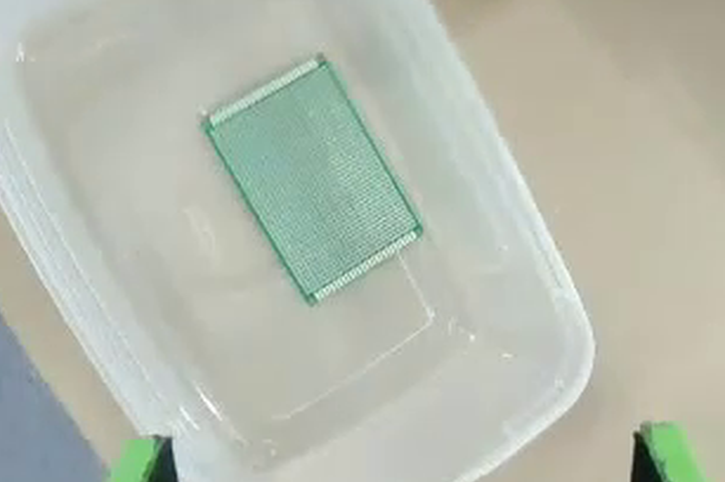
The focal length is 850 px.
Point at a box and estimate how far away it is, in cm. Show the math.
Location: (558, 320)
Edge pixels: (59, 308), (472, 85)
Span in pixels = sqrt((472 - 59)^2 + (308 - 85)^2) = 469 px
Actual span: about 21.2 cm
Depth = focal length * actual span / span in pixels = 850 * 21.2 / 469 = 38.4 cm
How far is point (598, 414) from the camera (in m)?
0.528
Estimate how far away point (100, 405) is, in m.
0.440
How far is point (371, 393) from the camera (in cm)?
48.3
